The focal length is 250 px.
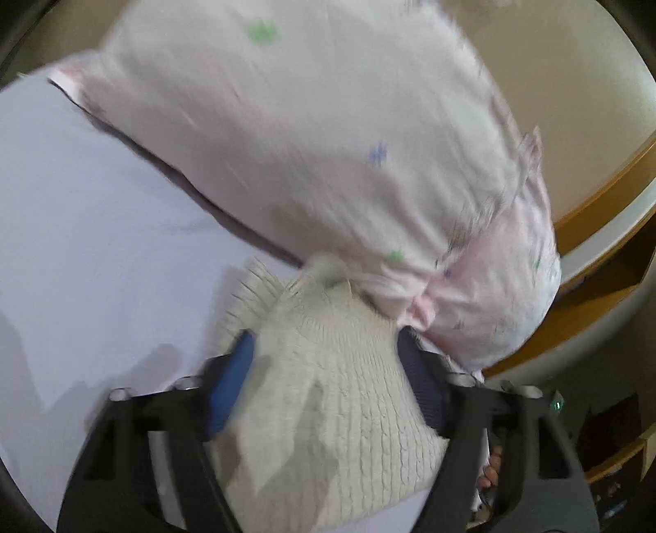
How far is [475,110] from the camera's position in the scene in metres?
0.183

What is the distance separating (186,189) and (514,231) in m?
0.451

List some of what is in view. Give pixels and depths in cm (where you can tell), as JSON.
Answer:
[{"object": "pink pillow", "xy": [312, 135], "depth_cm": 16.2}, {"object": "pale lilac bed sheet", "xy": [103, 267]}, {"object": "cream knit sweater", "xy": [328, 394]}]

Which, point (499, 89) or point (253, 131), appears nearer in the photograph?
point (253, 131)

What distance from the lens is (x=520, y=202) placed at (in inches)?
13.01

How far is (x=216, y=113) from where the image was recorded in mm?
140

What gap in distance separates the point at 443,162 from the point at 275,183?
151mm

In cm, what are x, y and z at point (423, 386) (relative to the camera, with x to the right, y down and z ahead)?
(3.5, 4.2, 7.9)

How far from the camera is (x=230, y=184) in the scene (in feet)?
0.592

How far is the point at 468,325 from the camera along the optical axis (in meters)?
0.374

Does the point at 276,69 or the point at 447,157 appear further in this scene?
the point at 447,157

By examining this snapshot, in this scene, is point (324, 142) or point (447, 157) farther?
point (447, 157)

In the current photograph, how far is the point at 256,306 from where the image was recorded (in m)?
0.189

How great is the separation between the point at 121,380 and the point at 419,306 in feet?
1.201

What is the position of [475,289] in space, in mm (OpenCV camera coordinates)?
(234, 30, 350)

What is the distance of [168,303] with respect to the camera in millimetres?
137

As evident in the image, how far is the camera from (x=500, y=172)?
9.26 inches

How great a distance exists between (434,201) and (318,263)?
130 mm
